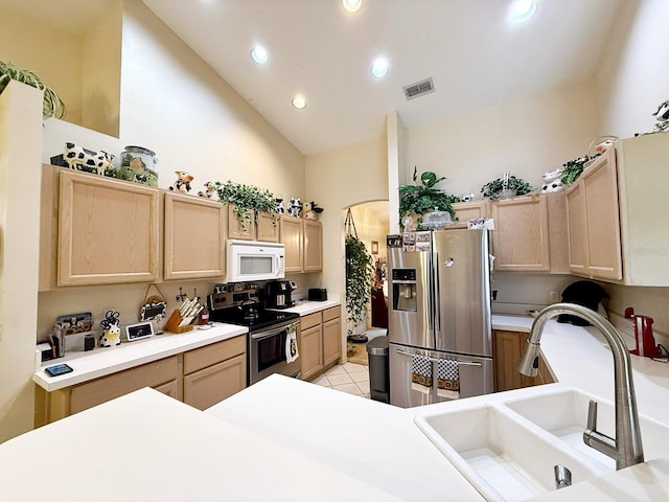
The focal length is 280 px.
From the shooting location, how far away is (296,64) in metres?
2.90

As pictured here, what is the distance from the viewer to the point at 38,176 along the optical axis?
1592 mm

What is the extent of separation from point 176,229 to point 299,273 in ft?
6.53

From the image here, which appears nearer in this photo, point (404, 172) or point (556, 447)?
point (556, 447)

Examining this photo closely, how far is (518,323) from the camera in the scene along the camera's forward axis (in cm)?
252

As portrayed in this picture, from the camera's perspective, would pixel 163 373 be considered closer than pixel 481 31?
Yes

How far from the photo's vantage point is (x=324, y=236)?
4219 millimetres

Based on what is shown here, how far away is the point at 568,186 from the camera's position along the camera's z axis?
2.45 metres

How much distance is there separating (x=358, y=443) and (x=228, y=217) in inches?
97.0

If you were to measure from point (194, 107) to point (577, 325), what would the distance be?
4157 mm

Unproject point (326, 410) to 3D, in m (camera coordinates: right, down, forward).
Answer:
(-0.03, 0.58, 1.01)

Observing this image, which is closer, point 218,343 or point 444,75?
point 218,343

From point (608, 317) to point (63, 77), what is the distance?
520 centimetres

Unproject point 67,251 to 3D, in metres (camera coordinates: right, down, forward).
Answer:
(-1.67, 0.00, 1.74)

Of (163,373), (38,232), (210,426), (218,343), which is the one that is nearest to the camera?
(210,426)

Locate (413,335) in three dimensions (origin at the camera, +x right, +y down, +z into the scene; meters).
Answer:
(0.75, 0.80, 2.64)

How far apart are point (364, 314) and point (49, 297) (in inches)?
165

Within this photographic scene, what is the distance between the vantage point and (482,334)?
7.84 feet

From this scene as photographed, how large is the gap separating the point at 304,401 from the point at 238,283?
2374 millimetres

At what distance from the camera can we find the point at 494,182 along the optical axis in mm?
2939

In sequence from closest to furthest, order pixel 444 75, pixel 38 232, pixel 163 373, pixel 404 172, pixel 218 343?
pixel 38 232 < pixel 163 373 < pixel 218 343 < pixel 444 75 < pixel 404 172

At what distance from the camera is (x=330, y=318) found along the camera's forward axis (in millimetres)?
3770

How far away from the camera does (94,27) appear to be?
2.47 m
